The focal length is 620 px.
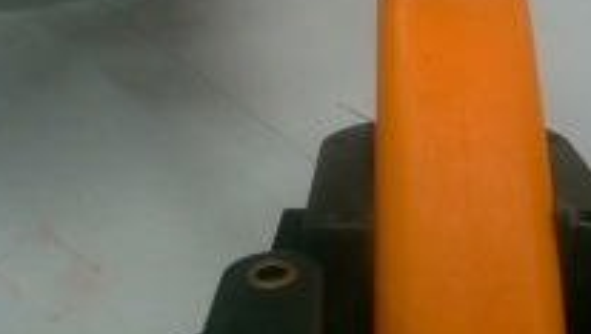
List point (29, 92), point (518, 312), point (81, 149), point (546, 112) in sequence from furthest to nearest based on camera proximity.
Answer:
point (29, 92), point (81, 149), point (546, 112), point (518, 312)

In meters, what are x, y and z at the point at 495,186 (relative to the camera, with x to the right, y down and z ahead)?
(0.026, 0.003, 0.078)

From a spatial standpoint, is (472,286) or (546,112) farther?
(546,112)

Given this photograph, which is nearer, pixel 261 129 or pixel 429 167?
pixel 429 167

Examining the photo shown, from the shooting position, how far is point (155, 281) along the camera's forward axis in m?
0.23

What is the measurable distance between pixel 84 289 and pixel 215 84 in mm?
106

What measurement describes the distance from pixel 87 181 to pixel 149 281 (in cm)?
6.3

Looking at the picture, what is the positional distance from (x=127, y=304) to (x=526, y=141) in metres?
0.18

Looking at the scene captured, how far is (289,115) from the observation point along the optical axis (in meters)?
0.27

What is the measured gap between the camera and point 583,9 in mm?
263

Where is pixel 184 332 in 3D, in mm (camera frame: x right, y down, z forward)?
(-37, 56, 220)

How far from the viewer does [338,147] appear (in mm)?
103

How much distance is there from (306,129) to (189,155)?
1.99 inches

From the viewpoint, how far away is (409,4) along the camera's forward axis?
0.297 feet

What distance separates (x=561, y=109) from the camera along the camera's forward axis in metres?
0.23

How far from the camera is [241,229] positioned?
0.785ft

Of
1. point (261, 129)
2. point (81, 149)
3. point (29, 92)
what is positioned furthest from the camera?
point (29, 92)

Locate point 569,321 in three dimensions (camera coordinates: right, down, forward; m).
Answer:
(0.035, 0.020, 0.076)

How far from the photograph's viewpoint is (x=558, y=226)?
77mm

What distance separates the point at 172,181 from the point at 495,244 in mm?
202

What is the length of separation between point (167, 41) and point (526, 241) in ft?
0.90

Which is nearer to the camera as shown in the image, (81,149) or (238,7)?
(81,149)

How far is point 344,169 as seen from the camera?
0.309ft
